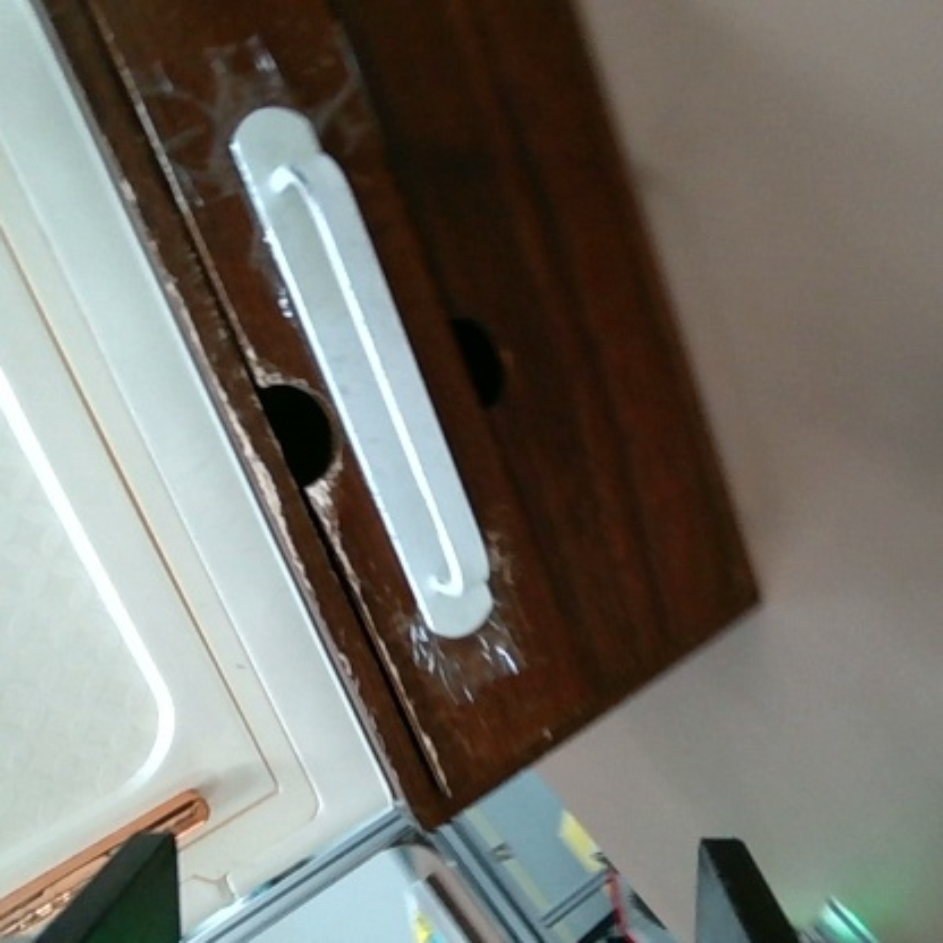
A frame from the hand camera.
- Tell me the horizontal and vertical moves to align the end effector with the long white bar handle @ [295, 184]. Reply in plain English.
- To aim the arm at the long white bar handle @ [295, 184], jog it 0.057 m to the left and 0.144 m up.
- how far forward must the claw go to be level with the long white bar handle @ [295, 184]
Reply in plain English.
- Only counting the approach direction, the long white bar handle @ [295, 184] is forward of the fingertip plane by 0.168 m.
